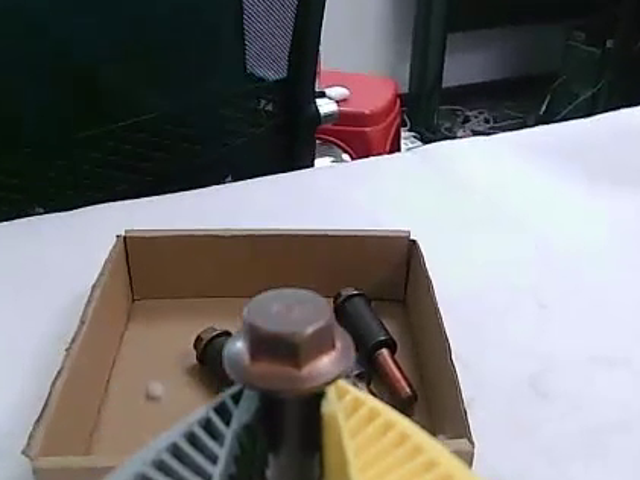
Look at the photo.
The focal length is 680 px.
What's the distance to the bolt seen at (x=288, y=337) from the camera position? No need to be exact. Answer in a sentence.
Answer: In camera coordinates, the bolt seen at (x=288, y=337) has a depth of 12 centimetres.
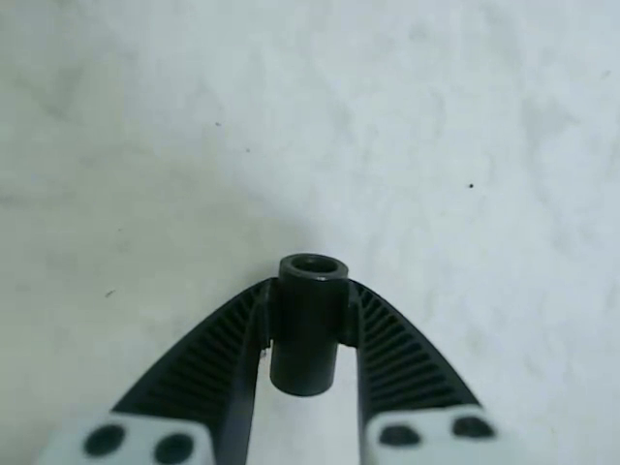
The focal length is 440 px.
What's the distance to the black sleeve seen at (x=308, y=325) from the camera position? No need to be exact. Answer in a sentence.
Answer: In camera coordinates, the black sleeve seen at (x=308, y=325) has a depth of 12 centimetres.
